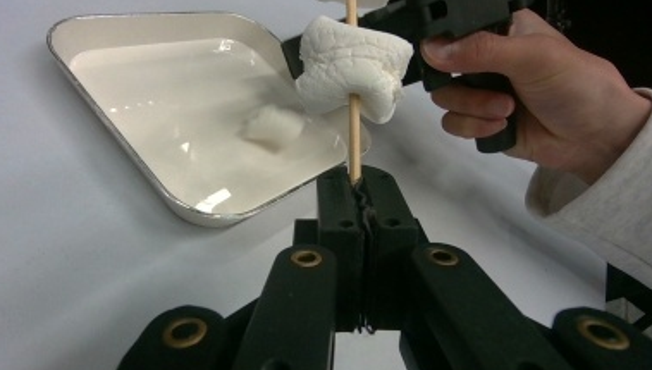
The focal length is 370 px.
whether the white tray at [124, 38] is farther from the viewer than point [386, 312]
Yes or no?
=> yes
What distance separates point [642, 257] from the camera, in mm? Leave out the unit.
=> 240
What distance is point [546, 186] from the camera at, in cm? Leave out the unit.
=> 27.4
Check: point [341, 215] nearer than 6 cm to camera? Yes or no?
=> no
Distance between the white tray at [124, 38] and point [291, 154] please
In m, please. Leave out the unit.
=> 0.124
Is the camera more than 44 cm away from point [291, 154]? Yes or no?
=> no
